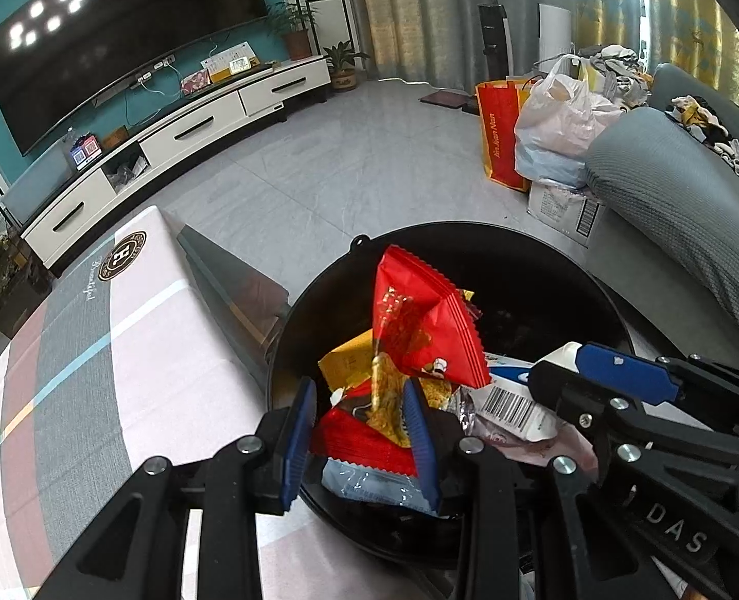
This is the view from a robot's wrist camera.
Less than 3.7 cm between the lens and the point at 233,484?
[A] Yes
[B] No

[B] No

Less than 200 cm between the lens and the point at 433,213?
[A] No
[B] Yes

[B] Yes

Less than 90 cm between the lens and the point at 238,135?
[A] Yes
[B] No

[B] No

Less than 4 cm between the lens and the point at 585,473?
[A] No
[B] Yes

[A] No

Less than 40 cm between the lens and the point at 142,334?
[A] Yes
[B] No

[A] Yes

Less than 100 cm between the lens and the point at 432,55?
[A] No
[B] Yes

[A] No

